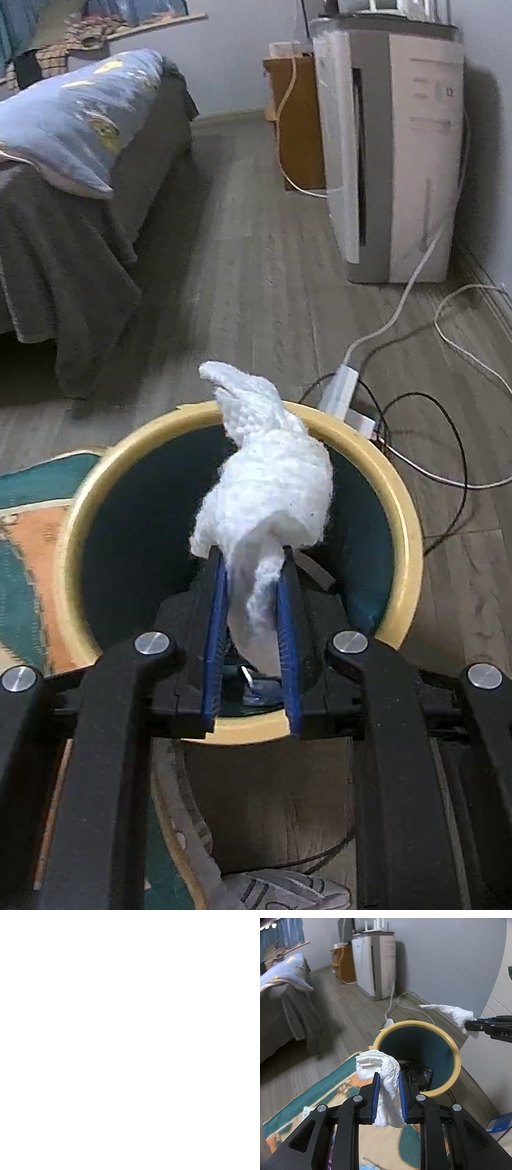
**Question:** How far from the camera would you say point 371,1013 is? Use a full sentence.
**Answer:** Point 371,1013 is at a depth of 87.3 centimetres.

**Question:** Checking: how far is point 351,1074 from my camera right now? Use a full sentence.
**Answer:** From the look of it, point 351,1074 is 30.7 centimetres from the camera.

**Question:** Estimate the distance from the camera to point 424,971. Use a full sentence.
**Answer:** Point 424,971 appears at a camera distance of 69.6 centimetres.

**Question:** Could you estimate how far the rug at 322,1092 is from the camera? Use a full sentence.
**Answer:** The camera's distance to the rug at 322,1092 comes out to 27.2 centimetres.

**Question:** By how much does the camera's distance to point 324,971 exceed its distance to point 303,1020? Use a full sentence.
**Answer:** With point 303,1020 set to zero depth, point 324,971 sits at 151.1 centimetres.

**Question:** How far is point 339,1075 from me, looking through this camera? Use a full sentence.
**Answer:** From the look of it, point 339,1075 is 30.5 centimetres from the camera.

